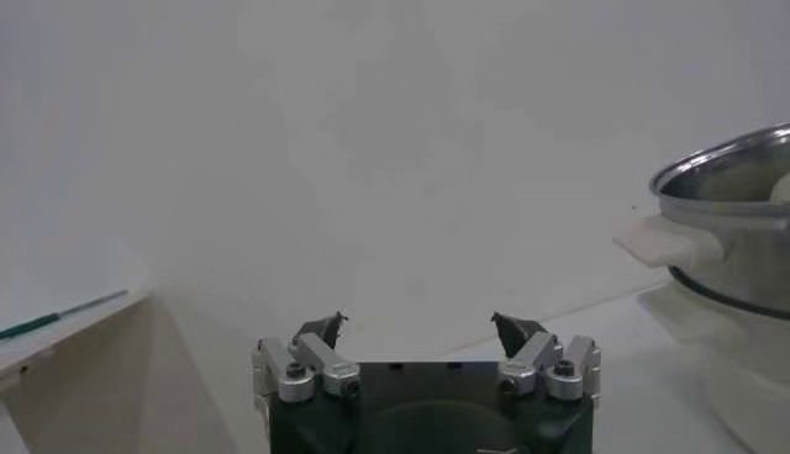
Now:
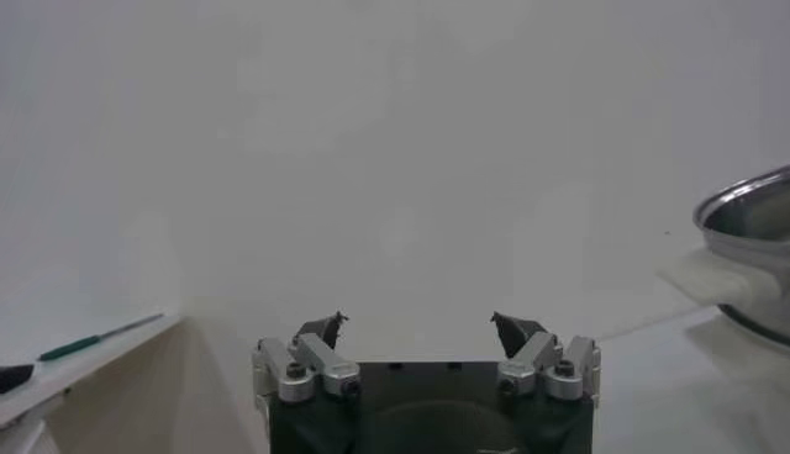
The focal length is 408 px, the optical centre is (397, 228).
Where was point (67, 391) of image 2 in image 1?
[23, 370]
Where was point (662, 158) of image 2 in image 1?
[628, 133]
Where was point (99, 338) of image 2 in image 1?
[59, 316]
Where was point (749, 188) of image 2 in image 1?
[706, 158]
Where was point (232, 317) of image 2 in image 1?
[199, 293]
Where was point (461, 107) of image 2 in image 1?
[429, 79]
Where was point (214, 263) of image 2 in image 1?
[178, 238]
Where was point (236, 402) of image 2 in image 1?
[205, 379]
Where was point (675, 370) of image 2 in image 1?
[634, 339]
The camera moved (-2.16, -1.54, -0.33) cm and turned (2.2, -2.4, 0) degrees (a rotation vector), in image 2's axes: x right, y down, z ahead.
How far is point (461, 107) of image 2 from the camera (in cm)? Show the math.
Match in image 1: (429, 79)
Lens distortion: small
Corrected for the turn = (429, 79) rotated by (-2.2, 2.4, 0) degrees = (446, 96)
Disparity in x = 446 - 461 = -15 px
Pixels from centre = 446 - 397 = 49 px
Depth = (focal length * move right - pixels from centre * move ahead) / disparity = (408 * (-2.16) - 49 * (-0.33)) / (-15) = (-881.28 - (-16.17)) / (-15) = -865.11 / (-15) = 57.7 cm
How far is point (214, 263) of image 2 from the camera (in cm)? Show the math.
Match in image 1: (178, 238)
Lens distortion: small
Corrected for the turn = (178, 238) rotated by (-2.2, 2.4, 0) degrees = (199, 253)
Disparity in x = 199 - 214 = -15 px
Pixels from centre = 199 - 397 = -198 px
Depth = (focal length * move right - pixels from centre * move ahead) / disparity = (408 * (-2.16) - (-198) * (-0.33)) / (-15) = (-881.28 - 65.34) / (-15) = -946.62 / (-15) = 63.1 cm
